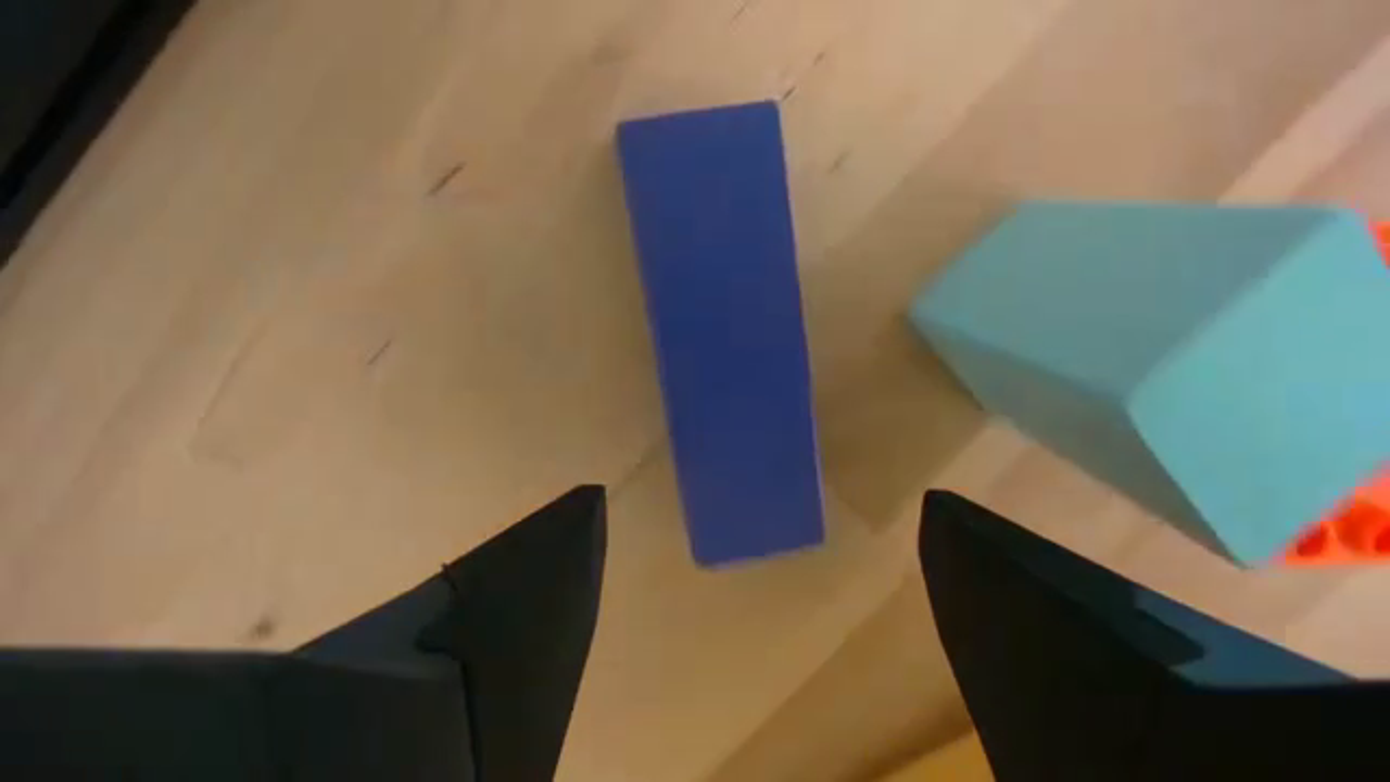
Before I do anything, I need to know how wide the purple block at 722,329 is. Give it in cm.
2.6

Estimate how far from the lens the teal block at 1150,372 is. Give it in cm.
8.3

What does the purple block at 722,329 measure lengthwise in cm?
7.9

